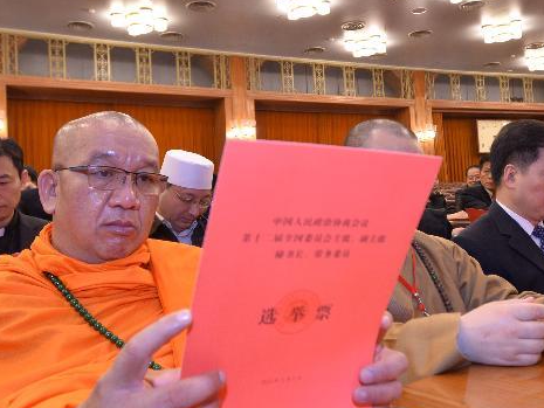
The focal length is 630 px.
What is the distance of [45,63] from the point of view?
29.0 ft

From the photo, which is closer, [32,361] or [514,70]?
[32,361]

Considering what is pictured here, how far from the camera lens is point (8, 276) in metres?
1.27

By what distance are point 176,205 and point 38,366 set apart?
2.26 meters

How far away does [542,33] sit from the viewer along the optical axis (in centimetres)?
888

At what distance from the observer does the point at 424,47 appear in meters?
9.48

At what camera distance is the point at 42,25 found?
8252 mm

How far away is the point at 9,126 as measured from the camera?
912 cm

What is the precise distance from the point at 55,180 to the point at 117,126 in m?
0.17

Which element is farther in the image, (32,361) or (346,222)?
(32,361)

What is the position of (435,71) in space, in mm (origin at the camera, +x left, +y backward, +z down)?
(-2927, -10949, -2366)

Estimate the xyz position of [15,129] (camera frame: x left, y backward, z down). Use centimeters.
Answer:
(339, -914, -100)

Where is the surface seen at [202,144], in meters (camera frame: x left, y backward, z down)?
(1.04, -10.13, -0.93)

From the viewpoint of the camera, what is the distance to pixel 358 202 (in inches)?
21.7

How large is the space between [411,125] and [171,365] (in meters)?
9.75

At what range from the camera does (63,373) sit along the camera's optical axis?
3.60 ft

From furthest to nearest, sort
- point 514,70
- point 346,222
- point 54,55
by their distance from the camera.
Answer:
point 514,70 > point 54,55 > point 346,222

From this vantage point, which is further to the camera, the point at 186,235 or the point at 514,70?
the point at 514,70

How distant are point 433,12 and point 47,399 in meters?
7.85

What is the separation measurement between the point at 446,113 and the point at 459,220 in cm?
635

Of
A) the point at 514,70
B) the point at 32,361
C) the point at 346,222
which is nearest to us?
the point at 346,222

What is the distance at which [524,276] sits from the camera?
2.04 meters

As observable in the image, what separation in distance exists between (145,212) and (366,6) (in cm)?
689
